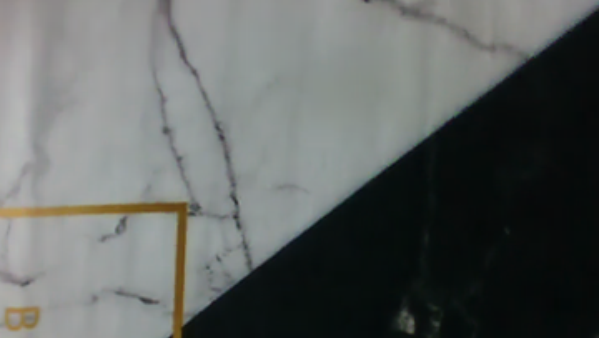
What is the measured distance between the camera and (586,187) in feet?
1.40

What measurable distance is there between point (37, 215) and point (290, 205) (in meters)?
0.14

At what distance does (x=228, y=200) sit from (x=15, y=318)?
0.439 ft

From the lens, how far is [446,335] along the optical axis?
426 mm

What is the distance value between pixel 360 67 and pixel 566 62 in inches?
4.44

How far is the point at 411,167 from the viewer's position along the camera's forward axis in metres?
0.42

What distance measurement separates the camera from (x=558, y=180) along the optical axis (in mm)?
425

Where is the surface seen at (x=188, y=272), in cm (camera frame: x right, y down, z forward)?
(-6.1, 5.7, 41.3)

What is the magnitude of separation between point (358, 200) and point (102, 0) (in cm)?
17.7

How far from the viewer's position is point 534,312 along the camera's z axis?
0.43 metres

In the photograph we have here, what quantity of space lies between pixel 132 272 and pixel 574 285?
0.808ft

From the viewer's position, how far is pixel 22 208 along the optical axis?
0.40 metres

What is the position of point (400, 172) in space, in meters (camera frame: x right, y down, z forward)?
(0.056, 0.002, 0.419)

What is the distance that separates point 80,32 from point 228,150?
0.335 ft

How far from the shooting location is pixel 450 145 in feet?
1.38

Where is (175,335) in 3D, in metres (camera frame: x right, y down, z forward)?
(-0.069, 0.092, 0.414)

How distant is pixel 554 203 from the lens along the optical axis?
0.43 m

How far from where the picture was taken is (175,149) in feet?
1.34
